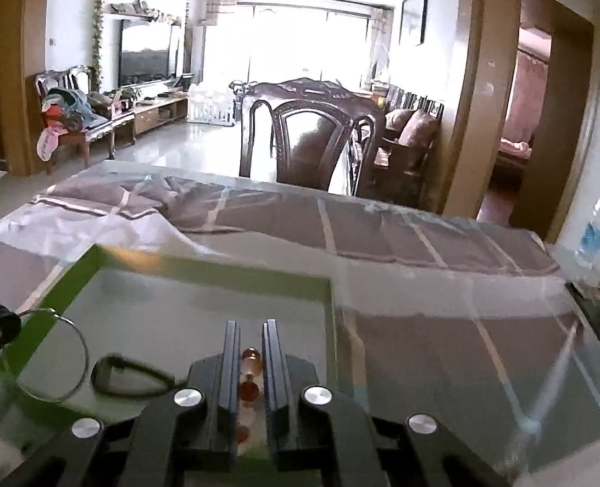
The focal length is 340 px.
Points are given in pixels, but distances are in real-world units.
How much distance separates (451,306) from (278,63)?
5.79 metres

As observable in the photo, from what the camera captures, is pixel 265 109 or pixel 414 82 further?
pixel 414 82

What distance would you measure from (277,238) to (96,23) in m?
3.94

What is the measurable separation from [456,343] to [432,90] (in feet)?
9.53

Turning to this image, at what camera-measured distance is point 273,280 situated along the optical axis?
363 millimetres

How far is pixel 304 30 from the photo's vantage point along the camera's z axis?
497.9 cm

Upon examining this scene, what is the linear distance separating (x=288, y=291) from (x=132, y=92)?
4095 millimetres

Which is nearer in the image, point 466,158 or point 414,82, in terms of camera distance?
point 466,158

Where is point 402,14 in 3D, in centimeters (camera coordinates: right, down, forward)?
(165.6, -337.8, 403.6)

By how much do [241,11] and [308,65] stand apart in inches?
60.42

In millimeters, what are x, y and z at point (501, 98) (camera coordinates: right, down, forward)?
(1340, -920, 1767)

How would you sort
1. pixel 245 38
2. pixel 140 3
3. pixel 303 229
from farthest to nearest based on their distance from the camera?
pixel 245 38, pixel 140 3, pixel 303 229

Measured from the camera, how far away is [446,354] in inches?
15.09

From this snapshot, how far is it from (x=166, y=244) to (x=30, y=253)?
234mm

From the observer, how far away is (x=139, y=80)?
152.10 inches

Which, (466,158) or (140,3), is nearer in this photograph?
(466,158)

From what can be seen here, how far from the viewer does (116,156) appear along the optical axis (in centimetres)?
301.5

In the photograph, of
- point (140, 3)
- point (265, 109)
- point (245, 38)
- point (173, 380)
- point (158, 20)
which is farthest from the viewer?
point (245, 38)

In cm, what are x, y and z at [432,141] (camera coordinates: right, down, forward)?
(104.8, -78.4, 241.6)

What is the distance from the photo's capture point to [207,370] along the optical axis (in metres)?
0.09

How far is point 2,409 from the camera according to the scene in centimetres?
19.9

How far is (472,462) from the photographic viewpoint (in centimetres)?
5.4

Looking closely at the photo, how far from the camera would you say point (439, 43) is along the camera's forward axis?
8.086ft
